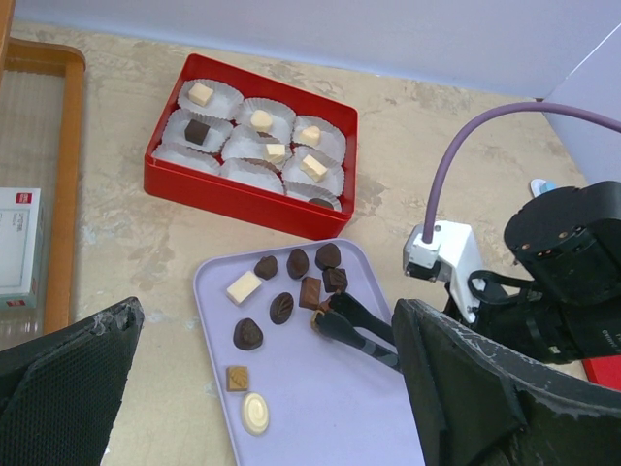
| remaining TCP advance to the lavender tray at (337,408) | 7.8 cm |
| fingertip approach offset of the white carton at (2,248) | 15.3 cm |
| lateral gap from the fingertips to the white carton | 24.9 cm left |
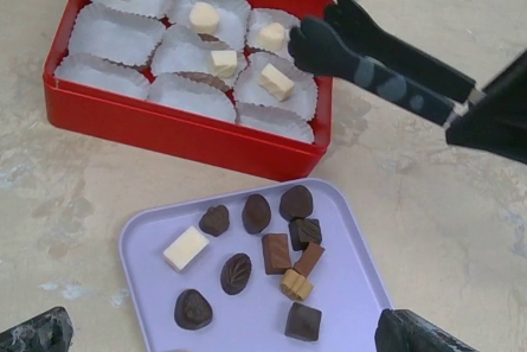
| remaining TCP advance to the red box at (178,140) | 28.3 cm |
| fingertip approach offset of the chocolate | 14.7 cm |
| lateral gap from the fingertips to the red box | 6.5 cm left |
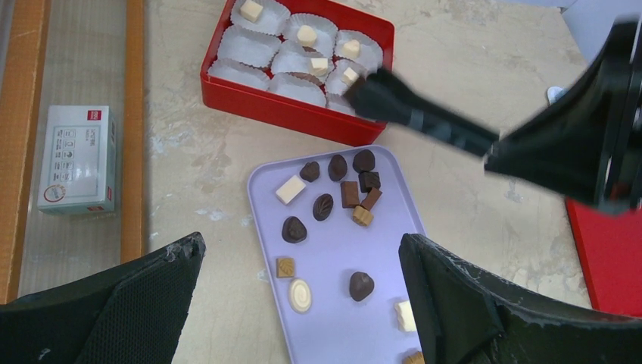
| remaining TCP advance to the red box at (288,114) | 27.6 cm |
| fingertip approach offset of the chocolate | 18.0 cm |
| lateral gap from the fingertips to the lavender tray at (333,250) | 1.7 cm right |
